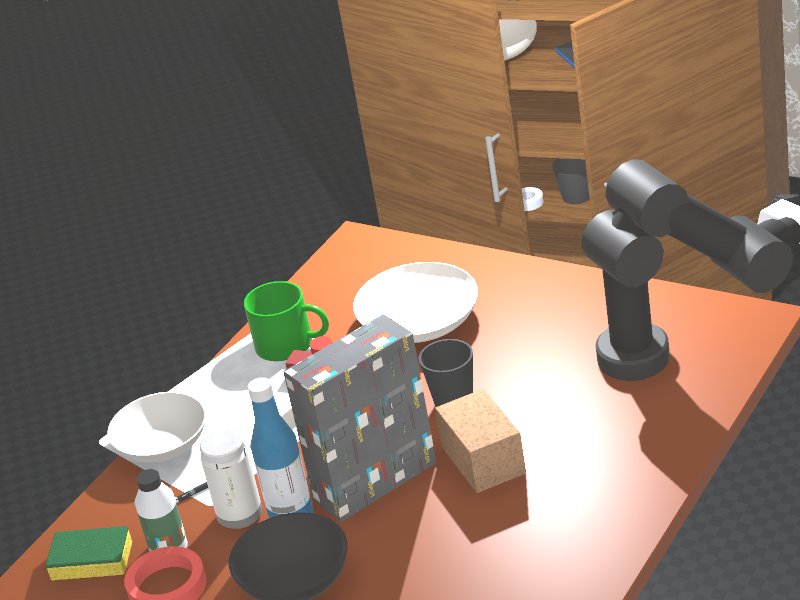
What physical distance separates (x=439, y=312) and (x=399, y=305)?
68 mm

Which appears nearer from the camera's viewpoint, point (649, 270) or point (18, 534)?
point (649, 270)

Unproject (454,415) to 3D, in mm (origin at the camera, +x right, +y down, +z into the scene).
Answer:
(73, 155, 2537)

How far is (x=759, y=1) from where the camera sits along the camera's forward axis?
3560 mm

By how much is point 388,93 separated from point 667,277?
2.241ft

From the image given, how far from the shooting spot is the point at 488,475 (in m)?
2.50

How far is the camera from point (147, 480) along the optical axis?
8.003 feet

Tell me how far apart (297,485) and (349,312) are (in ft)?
1.63

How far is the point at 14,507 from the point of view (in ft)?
12.22

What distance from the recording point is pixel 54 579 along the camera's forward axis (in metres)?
2.49

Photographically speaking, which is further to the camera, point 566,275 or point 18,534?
point 18,534

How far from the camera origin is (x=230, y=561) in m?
2.40

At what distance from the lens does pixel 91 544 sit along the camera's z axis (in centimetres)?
249.8

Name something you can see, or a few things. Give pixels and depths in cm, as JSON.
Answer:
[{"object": "bowl", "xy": [419, 298], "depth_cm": 288.9}, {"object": "sponge", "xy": [89, 553], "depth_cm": 248.4}]

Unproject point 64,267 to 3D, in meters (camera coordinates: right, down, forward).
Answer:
(-0.784, -0.076, 4.426)

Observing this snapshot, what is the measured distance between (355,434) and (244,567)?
8.72 inches

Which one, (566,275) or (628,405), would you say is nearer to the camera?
(628,405)

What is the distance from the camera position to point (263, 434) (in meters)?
2.41
